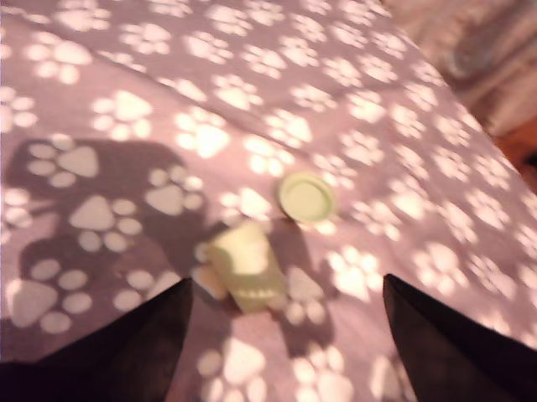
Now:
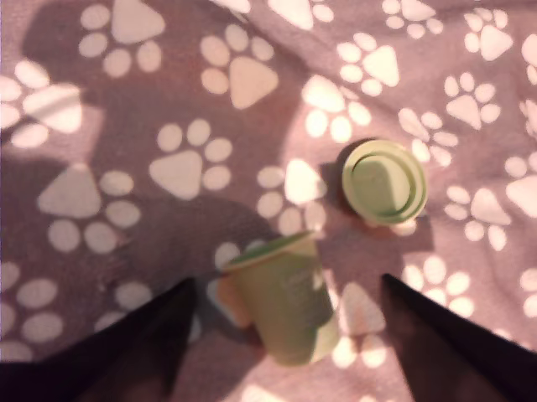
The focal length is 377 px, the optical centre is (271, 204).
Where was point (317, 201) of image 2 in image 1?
[264, 214]
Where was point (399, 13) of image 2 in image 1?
[307, 98]
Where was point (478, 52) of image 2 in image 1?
[363, 118]
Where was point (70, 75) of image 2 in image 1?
[88, 142]
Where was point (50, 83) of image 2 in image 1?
[75, 146]
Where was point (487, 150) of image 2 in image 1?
[377, 178]
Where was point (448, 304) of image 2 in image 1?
[364, 277]
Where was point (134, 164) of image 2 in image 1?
[135, 194]
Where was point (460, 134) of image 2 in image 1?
[358, 169]
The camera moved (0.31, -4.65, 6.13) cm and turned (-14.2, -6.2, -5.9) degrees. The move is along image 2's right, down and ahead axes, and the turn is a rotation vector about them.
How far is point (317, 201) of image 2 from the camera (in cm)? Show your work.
Same point in image 1: (264, 214)
Lens distortion: small
Without the rotation = (264, 214) rotated by (14.2, 6.2, 5.9) degrees = (309, 120)
Shift in y = 120 - 201 = -81 px
Pixels from centre = 120 - 204 = -84 px
Depth = (focal length * move down - pixels from centre * move ahead) / shift = (377 * (-4.65) - (-84) * 6.13) / (-81) = (-1753.05 - (-514.92)) / (-81) = -1238.13 / (-81) = 15.3 cm
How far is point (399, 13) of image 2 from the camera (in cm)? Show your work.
Same point in image 1: (307, 98)
Lens distortion: small
Without the rotation = (307, 98) rotated by (14.2, 6.2, 5.9) degrees = (373, -9)
Shift in x = 373 - 399 = -26 px
Pixels from centre = 373 - 271 = 102 px
Depth = (focal length * move right - pixels from centre * move ahead) / shift = (377 * 0.31 - 102 * 6.13) / (-26) = (116.87 - 625.26) / (-26) = -508.39 / (-26) = 19.6 cm
